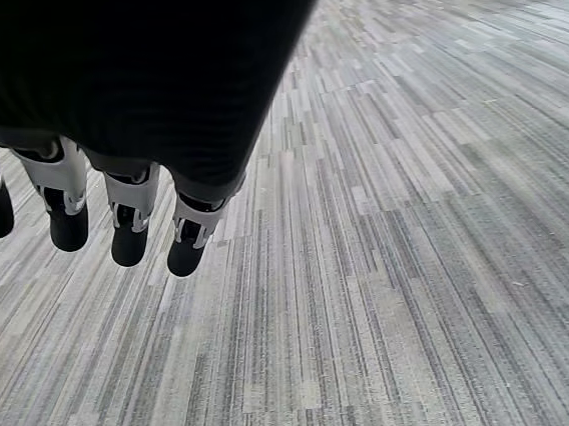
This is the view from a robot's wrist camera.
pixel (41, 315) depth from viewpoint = 0.66 metres.
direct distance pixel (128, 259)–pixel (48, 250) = 0.91 metres.
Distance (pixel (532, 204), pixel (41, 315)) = 1.07 metres.
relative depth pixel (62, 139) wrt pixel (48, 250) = -0.77 metres.
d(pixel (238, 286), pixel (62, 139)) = 0.62 metres.
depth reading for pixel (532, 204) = 0.68 metres.
